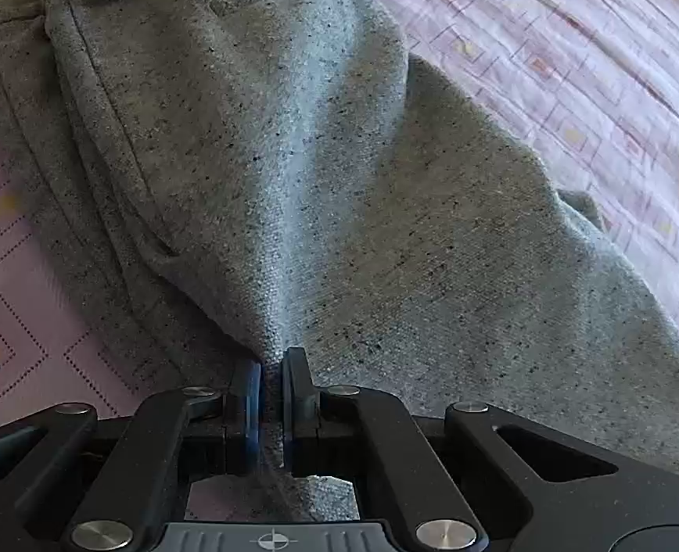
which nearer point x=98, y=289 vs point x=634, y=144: point x=98, y=289
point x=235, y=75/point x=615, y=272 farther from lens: point x=615, y=272
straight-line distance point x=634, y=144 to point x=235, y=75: 30.7 cm
